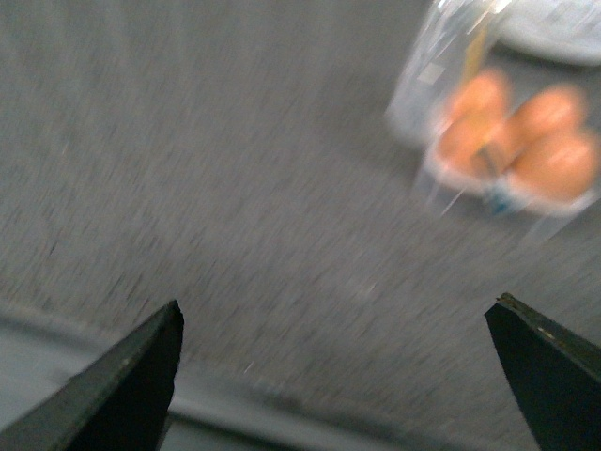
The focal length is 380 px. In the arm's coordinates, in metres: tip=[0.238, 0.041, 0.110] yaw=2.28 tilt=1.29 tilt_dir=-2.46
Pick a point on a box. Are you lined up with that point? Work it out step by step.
Box: at (499, 141)
Spot straight below the gripper: (295, 416)
Gap right in the picture ~ 0.103 m
Gap up in the picture ~ 0.125 m
Picture right, in the arm's axes = (cos(yaw), sin(yaw)) = (cos(2.28), sin(2.28)) = (-0.651, 0.759)
Picture up, in the arm's axes = (-sin(yaw), cos(yaw)) = (-0.759, -0.651)
Move = gap right * picture right + gap up * picture up = 0.103 * (-0.651, 0.759) + 0.125 * (-0.759, -0.651) = (-0.162, -0.003) m
Target = tip + move = (0.238, 0.041) + (-0.162, -0.003) = (0.076, 0.038) m
Distance to move = sqrt((-0.162)**2 + (-0.003)**2) = 0.162 m
Lined up (within 0.02 m)? 0.162 >= 0.02, so no
